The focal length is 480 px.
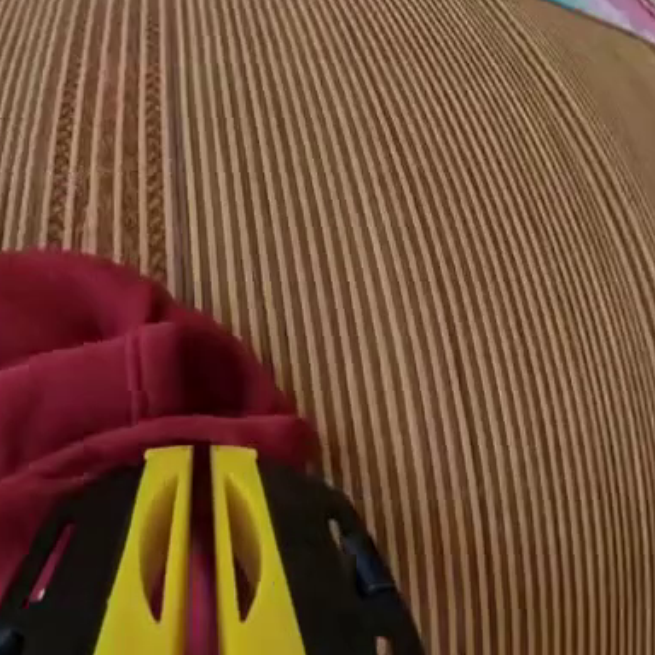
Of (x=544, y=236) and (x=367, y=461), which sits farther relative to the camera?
(x=544, y=236)

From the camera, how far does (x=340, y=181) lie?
13.64 inches

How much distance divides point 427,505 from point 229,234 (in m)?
0.199

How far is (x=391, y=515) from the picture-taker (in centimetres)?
24.8

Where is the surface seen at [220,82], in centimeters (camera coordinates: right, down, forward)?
(-7.3, -20.0, 36.8)

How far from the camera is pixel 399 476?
0.852 feet

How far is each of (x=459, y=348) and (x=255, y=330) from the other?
5.13 inches

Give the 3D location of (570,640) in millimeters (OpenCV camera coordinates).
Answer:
(168, 179, 249)

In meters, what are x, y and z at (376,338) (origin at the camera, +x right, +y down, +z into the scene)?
(0.029, 0.006, 0.296)

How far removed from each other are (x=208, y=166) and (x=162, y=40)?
16.7 centimetres

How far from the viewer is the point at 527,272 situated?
35.6 cm

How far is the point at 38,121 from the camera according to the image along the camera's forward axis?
313 millimetres

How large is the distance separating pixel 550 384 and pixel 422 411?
4.21 inches

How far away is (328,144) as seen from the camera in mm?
361

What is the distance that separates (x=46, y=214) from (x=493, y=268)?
0.305 m

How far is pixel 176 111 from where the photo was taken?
34.4 centimetres

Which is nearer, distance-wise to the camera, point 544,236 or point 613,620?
point 613,620

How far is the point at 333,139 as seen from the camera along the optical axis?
36.3 centimetres

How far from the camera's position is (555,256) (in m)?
0.376

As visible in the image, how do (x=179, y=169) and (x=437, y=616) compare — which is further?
(x=179, y=169)

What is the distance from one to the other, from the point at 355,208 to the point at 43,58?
29.5 centimetres
